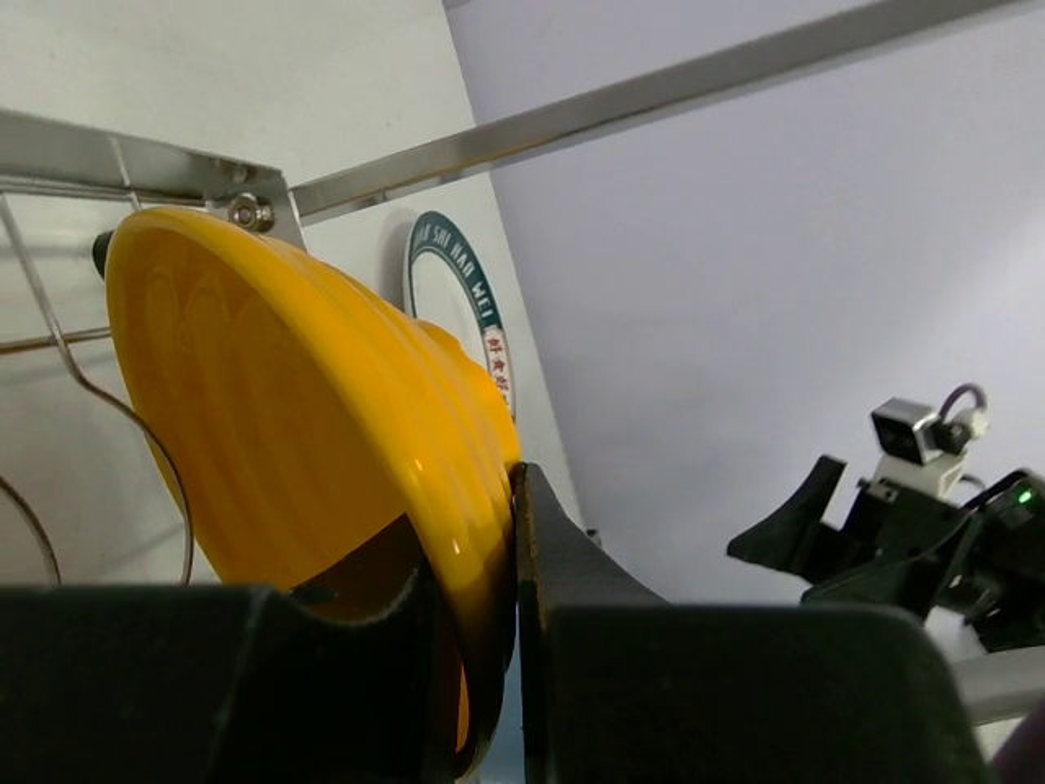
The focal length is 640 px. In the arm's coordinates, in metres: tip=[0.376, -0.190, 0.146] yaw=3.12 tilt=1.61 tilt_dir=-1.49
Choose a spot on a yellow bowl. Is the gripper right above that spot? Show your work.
Yellow bowl: pixel (317, 415)
Spot straight below the gripper: (201, 543)
Gap right in the picture ≈ -0.013 m (measured parallel to the ground, though from here the point appears right of the landing spot)
Gap up in the picture ≈ 0.023 m
Picture right, in the arm's axes = (cos(yaw), sin(yaw)) = (cos(3.12), sin(3.12)) = (-1.000, 0.022)
Picture up, in the arm's axes = (-sin(yaw), cos(yaw)) = (-0.022, -1.000)
Move = gap right × picture right + gap up × picture up = -0.013 × (-1.000, 0.022) + 0.023 × (-0.022, -1.000) = (0.012, -0.023) m
New position = tip + move = (0.376, -0.190) + (0.012, -0.023) = (0.388, -0.213) m
Distance to move = √(0.012² + (-0.023)²) = 0.026 m
Lined up (within 0.02 m)? 0.026 ≥ 0.02, so no
